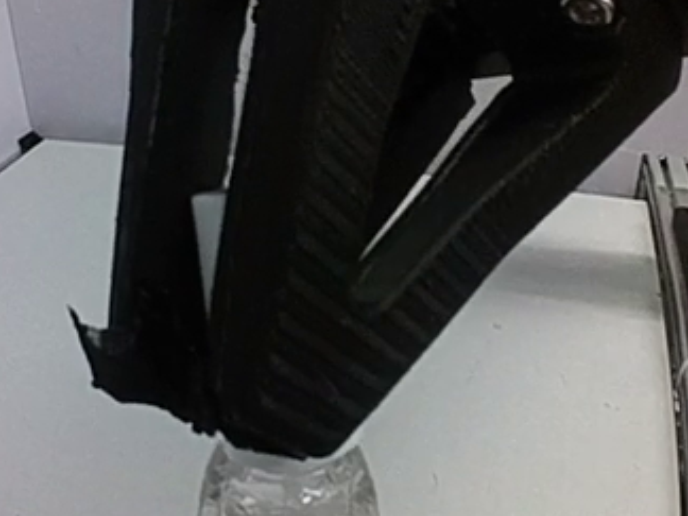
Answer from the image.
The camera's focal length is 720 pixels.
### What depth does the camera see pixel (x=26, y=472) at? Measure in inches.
16.2 inches

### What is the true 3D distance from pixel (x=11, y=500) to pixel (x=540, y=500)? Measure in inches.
12.4 inches

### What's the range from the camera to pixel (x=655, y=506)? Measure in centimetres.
38.3 centimetres

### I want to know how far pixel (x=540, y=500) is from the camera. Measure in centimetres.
39.4 centimetres

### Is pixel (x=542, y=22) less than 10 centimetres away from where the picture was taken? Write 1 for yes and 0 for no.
1

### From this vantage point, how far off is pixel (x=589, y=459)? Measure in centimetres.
41.7 centimetres

